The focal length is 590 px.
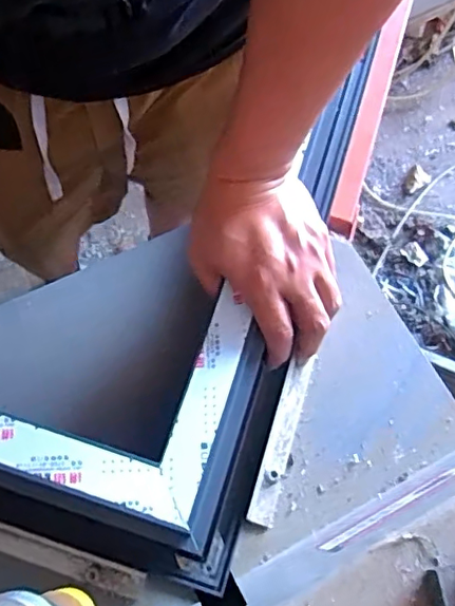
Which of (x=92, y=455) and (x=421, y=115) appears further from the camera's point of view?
(x=421, y=115)

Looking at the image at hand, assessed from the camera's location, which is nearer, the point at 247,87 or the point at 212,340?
the point at 247,87

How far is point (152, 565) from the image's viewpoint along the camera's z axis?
18.32 inches

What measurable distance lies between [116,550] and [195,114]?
423 millimetres

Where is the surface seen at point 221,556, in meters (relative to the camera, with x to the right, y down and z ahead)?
(-0.005, 0.195, 0.471)

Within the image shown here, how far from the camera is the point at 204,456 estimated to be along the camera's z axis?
17.27 inches

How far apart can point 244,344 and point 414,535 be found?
20.9 cm

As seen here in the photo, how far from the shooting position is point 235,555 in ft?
1.554

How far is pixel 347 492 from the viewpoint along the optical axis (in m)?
0.495

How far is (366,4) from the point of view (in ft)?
1.071

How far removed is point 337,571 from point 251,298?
0.718 ft

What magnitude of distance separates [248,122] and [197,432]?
0.748 feet

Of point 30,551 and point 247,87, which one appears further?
point 30,551

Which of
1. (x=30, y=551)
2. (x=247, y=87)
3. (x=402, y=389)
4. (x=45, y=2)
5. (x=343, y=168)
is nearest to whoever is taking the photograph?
(x=45, y=2)

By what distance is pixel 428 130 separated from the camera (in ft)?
5.185

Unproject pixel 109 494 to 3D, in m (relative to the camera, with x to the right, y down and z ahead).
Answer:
(-0.083, 0.134, 0.428)

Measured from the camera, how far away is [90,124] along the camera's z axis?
59.5 centimetres

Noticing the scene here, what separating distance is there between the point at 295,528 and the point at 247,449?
7.5 centimetres

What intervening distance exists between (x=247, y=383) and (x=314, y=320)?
0.237 ft

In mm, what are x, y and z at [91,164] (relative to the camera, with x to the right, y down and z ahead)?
(-153, -157, 658)

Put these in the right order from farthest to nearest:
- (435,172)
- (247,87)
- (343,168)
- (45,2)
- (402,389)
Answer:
(435,172) > (343,168) > (402,389) > (247,87) > (45,2)

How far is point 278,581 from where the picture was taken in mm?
469

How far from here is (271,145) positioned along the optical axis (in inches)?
16.52
